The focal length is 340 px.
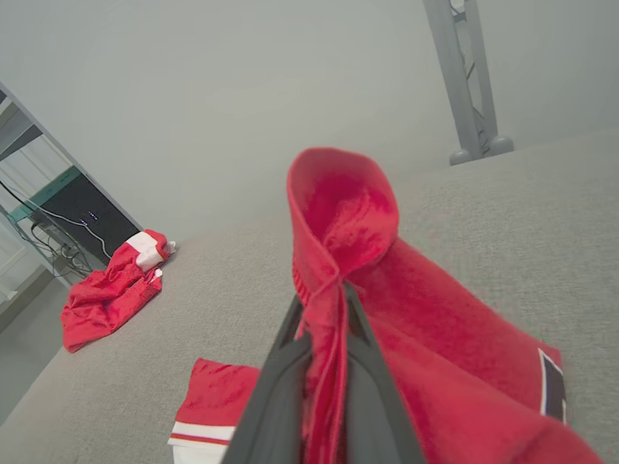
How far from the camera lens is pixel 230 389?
0.254 meters

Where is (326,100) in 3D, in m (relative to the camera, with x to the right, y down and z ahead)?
(0.031, -0.248, 0.671)

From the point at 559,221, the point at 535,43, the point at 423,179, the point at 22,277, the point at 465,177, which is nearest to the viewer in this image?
the point at 559,221

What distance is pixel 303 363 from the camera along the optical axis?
0.243 ft

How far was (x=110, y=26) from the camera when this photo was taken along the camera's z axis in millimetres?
702

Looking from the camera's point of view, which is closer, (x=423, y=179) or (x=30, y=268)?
(x=423, y=179)

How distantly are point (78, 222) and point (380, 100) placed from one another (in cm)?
158.2

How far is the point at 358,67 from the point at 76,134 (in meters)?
0.764

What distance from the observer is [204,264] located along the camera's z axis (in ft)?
1.595

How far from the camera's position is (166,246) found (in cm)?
59.6

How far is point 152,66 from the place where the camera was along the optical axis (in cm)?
73.5

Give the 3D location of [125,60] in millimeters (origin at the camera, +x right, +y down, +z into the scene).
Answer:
(-381, -354, 743)

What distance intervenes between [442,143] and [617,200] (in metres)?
0.445

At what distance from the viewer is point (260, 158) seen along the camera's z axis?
31.58 inches

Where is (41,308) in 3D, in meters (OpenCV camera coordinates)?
(-1.519, 0.434, 1.903)

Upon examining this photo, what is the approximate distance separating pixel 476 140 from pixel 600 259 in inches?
19.31

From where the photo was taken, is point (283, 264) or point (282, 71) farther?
point (282, 71)

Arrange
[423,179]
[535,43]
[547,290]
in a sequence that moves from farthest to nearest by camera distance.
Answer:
[535,43]
[423,179]
[547,290]

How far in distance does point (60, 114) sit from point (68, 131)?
0.156 feet

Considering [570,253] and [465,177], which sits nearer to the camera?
[570,253]

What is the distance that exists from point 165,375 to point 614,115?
756 mm

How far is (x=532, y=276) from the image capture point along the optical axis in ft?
0.714

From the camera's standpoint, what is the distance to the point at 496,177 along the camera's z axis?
1.093ft
